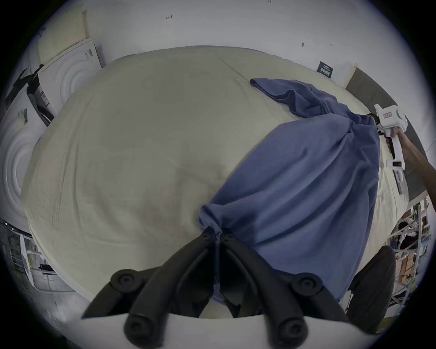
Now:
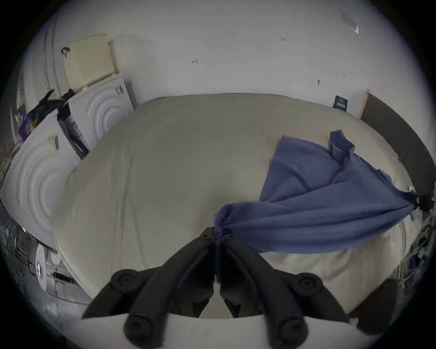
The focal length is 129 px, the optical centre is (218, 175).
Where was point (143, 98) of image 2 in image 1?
[112, 57]
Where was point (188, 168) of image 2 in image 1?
[137, 93]
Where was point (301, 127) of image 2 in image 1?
[276, 70]
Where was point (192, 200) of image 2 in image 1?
[132, 117]
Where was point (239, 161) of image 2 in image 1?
[195, 81]
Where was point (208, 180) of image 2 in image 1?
[155, 98]
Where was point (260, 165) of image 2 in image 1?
[220, 84]
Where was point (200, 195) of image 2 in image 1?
[142, 111]
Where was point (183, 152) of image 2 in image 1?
[137, 83]
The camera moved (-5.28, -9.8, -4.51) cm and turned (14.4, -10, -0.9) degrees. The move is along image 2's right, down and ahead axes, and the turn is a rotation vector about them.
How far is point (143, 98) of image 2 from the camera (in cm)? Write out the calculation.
Same point in image 1: (112, 57)
Lens distortion: too large to triangulate
Estimated depth ≈ 92.8 cm
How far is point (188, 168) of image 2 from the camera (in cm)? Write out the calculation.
Same point in image 1: (137, 93)
Lens distortion: too large to triangulate
Estimated depth ≈ 30.4 cm
